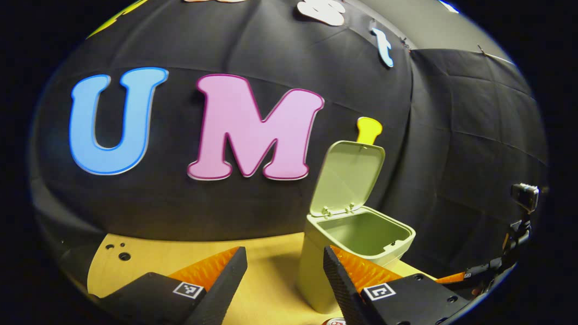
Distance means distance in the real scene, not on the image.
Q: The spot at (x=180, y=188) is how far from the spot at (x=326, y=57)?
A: Roughly 62.9 cm
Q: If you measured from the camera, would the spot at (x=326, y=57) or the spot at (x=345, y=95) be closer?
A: The spot at (x=326, y=57)
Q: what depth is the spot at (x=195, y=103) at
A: Roughly 35.9 cm
